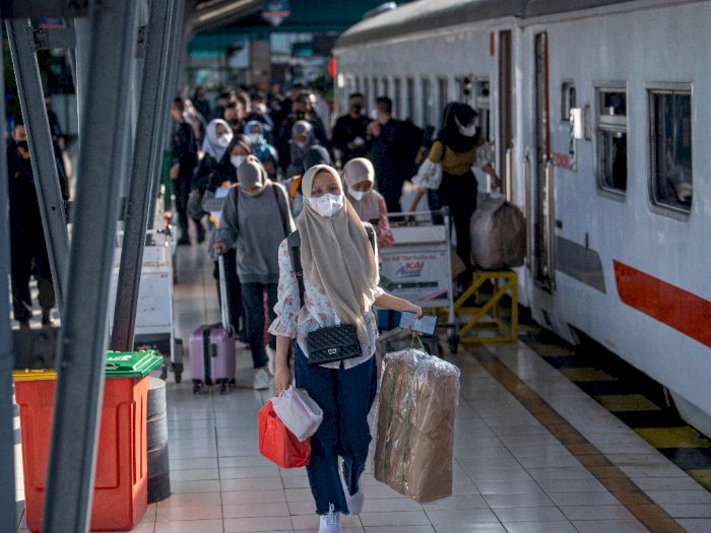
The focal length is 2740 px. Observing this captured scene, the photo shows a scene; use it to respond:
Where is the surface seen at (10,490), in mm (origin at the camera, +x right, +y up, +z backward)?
(-1075, -700, -8557)

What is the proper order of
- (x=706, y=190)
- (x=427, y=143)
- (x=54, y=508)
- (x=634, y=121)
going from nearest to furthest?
(x=54, y=508), (x=706, y=190), (x=634, y=121), (x=427, y=143)

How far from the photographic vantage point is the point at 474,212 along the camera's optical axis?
21459 mm

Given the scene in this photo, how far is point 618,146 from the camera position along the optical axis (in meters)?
18.2

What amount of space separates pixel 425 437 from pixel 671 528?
1518 mm

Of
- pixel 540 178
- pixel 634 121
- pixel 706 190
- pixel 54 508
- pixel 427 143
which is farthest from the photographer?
pixel 427 143

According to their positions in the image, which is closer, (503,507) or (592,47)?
(503,507)

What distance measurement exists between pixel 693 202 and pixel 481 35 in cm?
1078

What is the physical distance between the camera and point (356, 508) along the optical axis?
12349 mm

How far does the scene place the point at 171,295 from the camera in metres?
18.6

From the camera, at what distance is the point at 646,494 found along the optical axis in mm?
13461

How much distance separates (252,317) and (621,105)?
2.85 m

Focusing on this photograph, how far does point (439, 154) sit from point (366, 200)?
17.4 ft

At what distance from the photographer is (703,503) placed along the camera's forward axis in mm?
13163

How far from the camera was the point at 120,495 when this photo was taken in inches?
491

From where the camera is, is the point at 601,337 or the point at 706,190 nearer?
the point at 706,190

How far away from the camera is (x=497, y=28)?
2390 cm

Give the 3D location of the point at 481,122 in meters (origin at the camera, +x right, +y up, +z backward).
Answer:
(1.23, 1.40, -26.72)

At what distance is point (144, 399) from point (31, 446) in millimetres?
664

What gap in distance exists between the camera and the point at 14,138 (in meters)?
22.3

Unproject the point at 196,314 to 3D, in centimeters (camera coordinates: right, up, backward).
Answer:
(-142, -43, -2452)

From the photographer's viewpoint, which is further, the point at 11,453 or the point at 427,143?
the point at 427,143

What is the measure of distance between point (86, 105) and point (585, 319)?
37.7 ft
